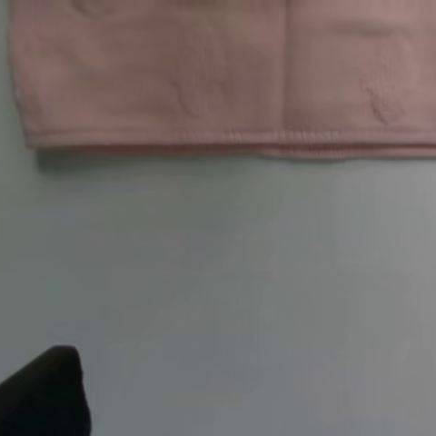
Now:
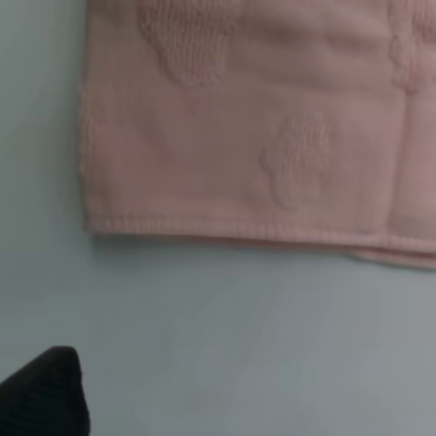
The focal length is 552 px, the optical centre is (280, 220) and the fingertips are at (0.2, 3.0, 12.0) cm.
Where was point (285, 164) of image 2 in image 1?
[188, 78]
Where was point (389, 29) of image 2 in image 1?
out of view
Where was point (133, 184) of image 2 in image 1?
[61, 105]
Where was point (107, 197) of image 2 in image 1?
[40, 116]
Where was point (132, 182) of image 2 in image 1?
[60, 103]
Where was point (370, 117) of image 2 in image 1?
[256, 29]
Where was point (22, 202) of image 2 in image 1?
out of view
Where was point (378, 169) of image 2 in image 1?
[268, 74]
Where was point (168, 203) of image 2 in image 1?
[93, 119]
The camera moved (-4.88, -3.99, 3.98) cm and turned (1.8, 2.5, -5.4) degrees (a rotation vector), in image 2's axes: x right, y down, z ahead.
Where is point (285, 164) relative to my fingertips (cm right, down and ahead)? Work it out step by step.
In image 1: (188, 78)
Lens distortion: small
Without the rotation = (188, 78) rotated by (-1.8, -2.5, 5.4) degrees = (177, 86)
Parallax in x = 177 - 285 = -108 px
Pixels from centre = 177 - 280 = -103 px
Depth = (focal length * move right - pixels from centre * move ahead) / parallax = (552 * (-4.88) - (-103) * 3.98) / (-108) = (-2693.76 - (-409.94)) / (-108) = -2283.82 / (-108) = 21.1 cm
Right of the camera = (x - centre x) * depth / focal length = (285 - 280) * 21.1 / 552 = 0.2 cm
Down from the camera = (y - centre y) * depth / focal length = (164 - 220) * 21.1 / 552 = -2.1 cm
From the fingertips = (right, down, depth) - fingertips = (0.2, -2.1, 21.1) - (0.2, 3.0, 12.0) = (0.0, -5.1, 9.1) cm
If I closed now, would that point be between the fingertips? no
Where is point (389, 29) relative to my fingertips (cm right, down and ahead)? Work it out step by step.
In image 1: out of view, so can't triangulate
Depth ≈ 20.6 cm
Right of the camera = (x - centre x) * depth / focal length = (389 - 280) * 20.6 / 552 = 4.1 cm
Down from the camera = (y - centre y) * depth / focal length = (29 - 220) * 20.6 / 552 = -7.1 cm
From the fingertips = (right, down, depth) - fingertips = (4.1, -7.1, 20.6) - (0.2, 3.0, 12.0) = (3.9, -10.1, 8.6) cm
If I closed now, would that point be between the fingertips? no
